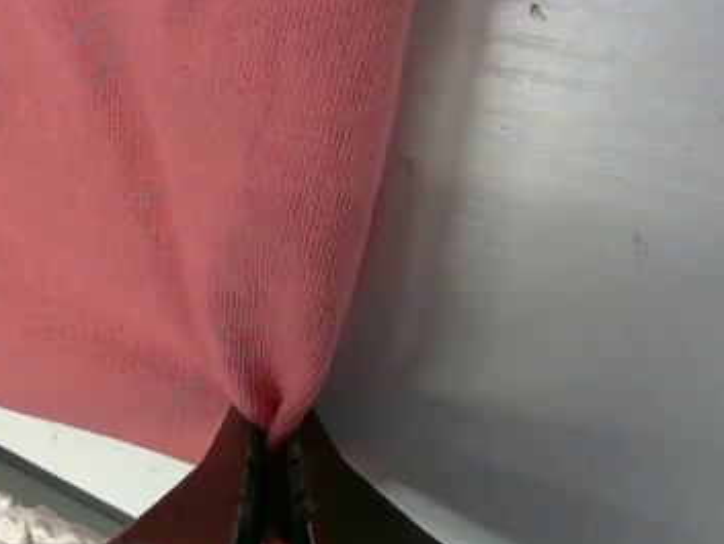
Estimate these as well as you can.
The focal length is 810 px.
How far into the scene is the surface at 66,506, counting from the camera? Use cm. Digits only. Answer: 20.7
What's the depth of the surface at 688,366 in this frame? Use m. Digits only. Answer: 0.108
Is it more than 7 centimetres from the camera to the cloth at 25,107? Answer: yes
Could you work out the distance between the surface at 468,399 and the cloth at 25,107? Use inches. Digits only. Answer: 3.5
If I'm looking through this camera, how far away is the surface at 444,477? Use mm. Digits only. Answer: 137
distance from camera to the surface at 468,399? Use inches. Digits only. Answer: 5.0
